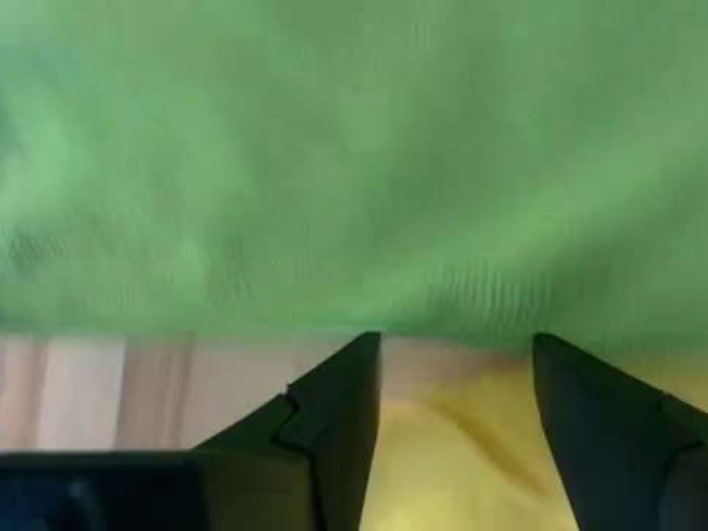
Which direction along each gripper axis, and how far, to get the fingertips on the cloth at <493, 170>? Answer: 0.9 cm right, then 3.9 cm up, then 1.8 cm forward.
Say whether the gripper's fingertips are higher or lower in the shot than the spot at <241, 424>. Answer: Higher.
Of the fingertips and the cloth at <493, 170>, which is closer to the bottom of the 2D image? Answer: The fingertips.
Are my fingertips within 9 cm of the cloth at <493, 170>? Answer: Yes.
